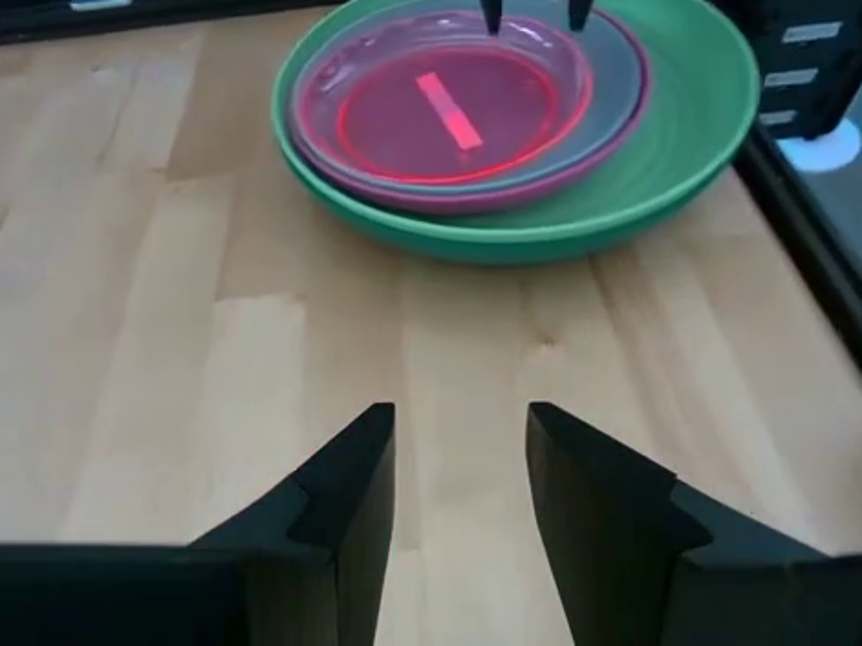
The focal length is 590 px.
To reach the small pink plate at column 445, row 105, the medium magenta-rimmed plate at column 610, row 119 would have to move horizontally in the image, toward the left.
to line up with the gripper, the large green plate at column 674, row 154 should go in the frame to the left.
